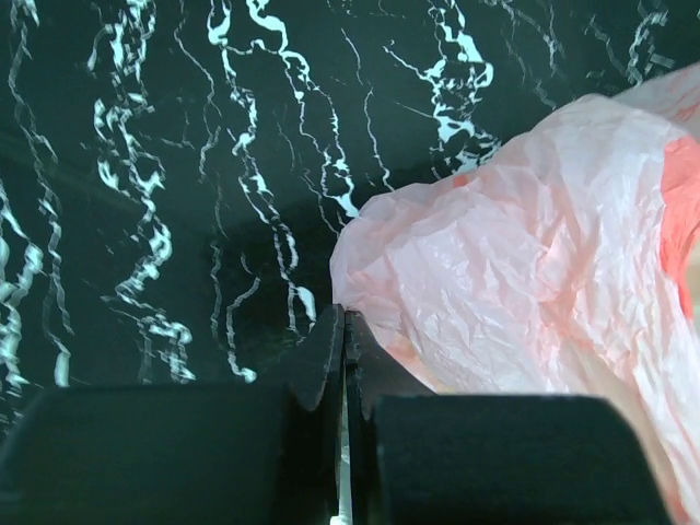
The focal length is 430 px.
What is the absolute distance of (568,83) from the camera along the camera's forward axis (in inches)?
13.05

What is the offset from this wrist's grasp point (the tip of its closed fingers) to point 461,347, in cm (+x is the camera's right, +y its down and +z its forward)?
(5.1, 1.7, 4.0)

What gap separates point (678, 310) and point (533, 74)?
9.15 inches

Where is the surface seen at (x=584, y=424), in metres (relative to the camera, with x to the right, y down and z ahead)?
(0.018, 0.012, 0.033)

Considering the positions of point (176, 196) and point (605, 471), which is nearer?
point (605, 471)

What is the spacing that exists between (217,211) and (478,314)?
227 mm

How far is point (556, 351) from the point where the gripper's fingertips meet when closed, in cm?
10.2

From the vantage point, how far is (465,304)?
19.1 cm

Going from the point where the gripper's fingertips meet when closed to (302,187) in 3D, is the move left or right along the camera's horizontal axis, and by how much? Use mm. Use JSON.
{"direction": "left", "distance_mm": 36}

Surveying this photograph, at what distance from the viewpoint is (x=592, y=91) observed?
1.081ft

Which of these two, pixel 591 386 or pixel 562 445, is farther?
pixel 591 386

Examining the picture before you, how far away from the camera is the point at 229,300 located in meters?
0.324

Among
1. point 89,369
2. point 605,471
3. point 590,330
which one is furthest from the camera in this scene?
point 89,369

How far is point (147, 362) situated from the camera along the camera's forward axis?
12.65 inches

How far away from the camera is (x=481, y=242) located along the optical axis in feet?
0.636

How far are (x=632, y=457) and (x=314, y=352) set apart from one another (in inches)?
2.99

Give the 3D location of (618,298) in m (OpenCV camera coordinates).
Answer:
(0.114, 0.013, 0.180)

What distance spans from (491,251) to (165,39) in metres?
0.333

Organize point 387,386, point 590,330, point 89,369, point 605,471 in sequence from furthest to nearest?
point 89,369 → point 590,330 → point 387,386 → point 605,471

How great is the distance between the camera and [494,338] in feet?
0.617

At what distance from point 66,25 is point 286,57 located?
0.198m

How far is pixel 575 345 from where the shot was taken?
186 mm

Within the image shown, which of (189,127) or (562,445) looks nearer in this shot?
(562,445)

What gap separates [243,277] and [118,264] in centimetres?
10.1

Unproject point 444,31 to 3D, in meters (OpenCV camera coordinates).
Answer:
(0.076, -0.192, 0.344)

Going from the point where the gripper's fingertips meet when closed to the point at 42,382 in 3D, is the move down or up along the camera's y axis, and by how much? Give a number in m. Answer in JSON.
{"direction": "down", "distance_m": 0.070}

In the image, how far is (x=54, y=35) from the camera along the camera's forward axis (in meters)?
0.365
